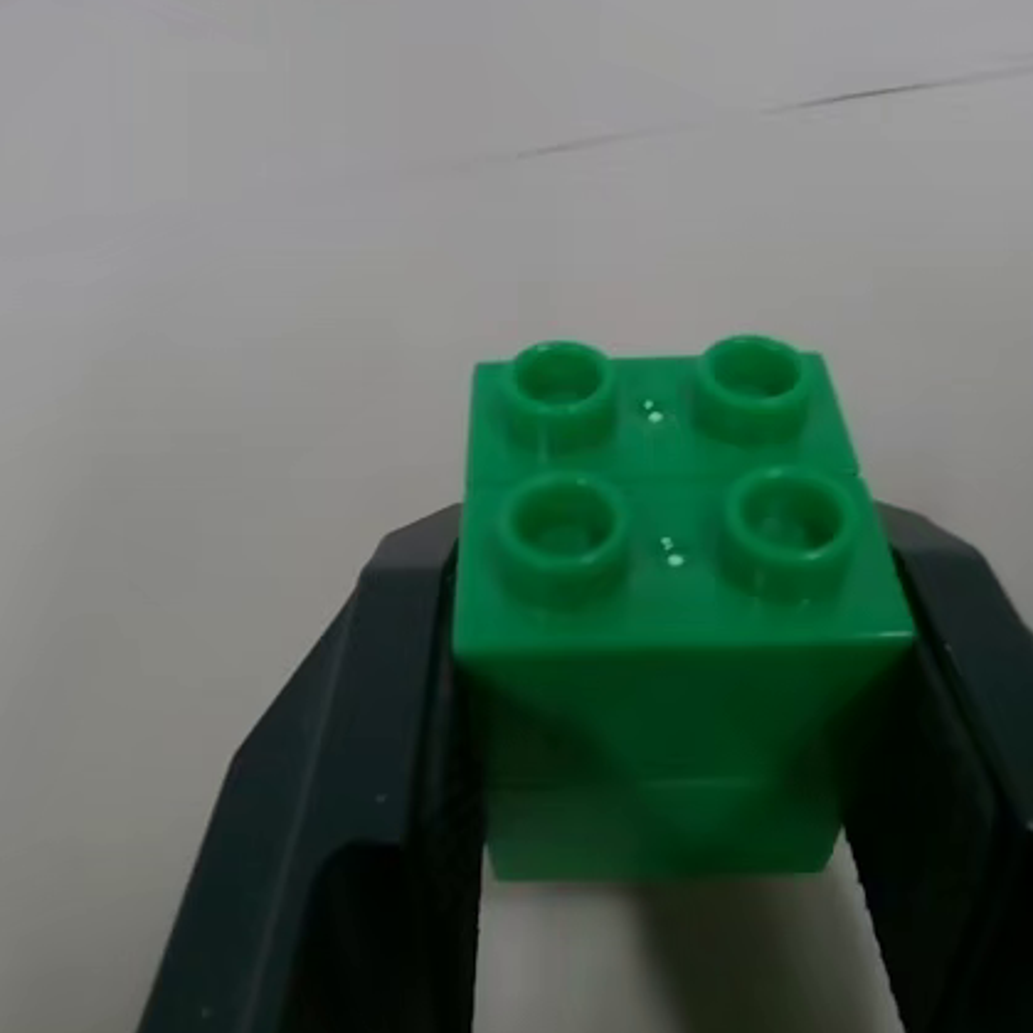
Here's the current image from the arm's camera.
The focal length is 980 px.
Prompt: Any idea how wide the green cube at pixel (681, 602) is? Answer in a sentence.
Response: For the green cube at pixel (681, 602), the width is 3.1 cm.

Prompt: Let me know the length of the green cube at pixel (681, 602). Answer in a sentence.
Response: The actual length of the green cube at pixel (681, 602) is close to 4.8 cm.

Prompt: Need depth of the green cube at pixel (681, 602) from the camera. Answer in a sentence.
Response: In camera coordinates, the green cube at pixel (681, 602) has a depth of 6.8 cm.

